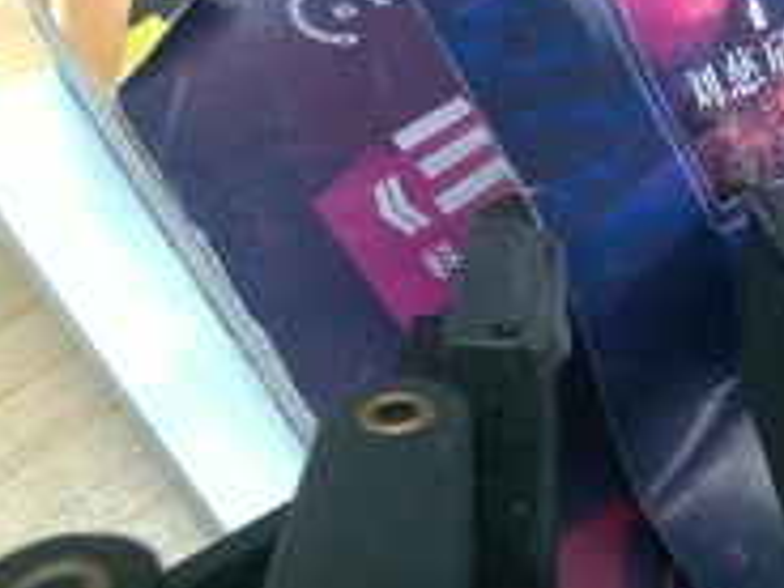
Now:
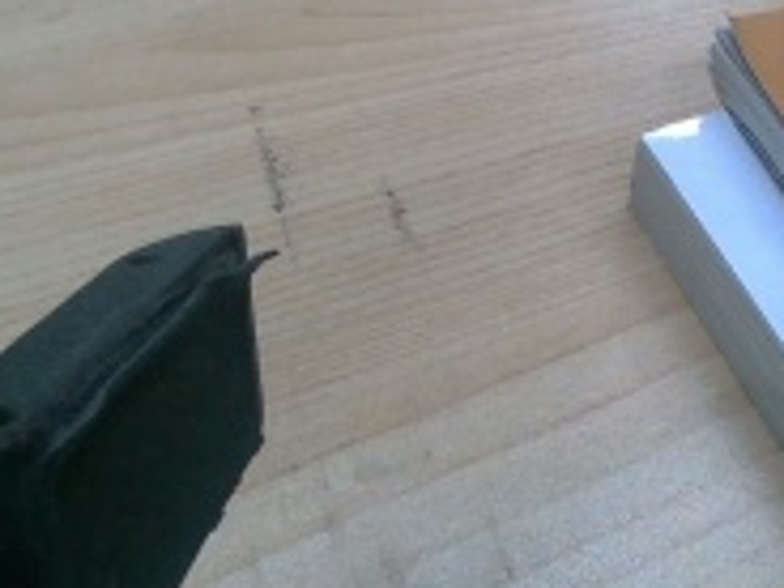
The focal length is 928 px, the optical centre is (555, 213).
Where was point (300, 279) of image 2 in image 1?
out of view
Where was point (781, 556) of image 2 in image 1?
hidden
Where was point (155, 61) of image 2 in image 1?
out of view
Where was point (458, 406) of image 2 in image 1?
out of view
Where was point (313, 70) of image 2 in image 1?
out of view
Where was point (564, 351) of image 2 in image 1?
out of view
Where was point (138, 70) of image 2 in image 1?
out of view
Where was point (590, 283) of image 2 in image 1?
out of view
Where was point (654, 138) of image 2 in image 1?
out of view
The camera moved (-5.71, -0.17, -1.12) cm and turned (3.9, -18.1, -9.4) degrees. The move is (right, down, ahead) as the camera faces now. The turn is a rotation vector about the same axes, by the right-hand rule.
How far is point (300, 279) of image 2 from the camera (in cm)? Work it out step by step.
In image 1: out of view, so can't triangulate
Depth: about 16.9 cm
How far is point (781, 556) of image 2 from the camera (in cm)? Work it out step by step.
In image 1: hidden, so can't triangulate
Depth: about 14.2 cm
